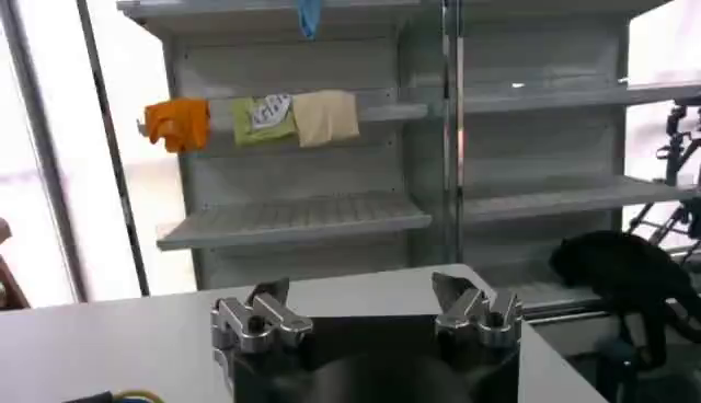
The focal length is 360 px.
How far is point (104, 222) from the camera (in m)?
1.749
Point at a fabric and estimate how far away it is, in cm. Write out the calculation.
Location: (324, 108)
Edge pixels: (296, 122), (357, 112)
Size in pixels = √((357 − 296)² + (122 − 112)²) = 62 px
Physical size ≈ 18.9 cm
Depth = focal length × physical size ÷ size in pixels = 360 × 18.9 ÷ 62 = 109.7 cm
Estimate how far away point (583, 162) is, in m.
1.633
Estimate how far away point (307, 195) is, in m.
1.556
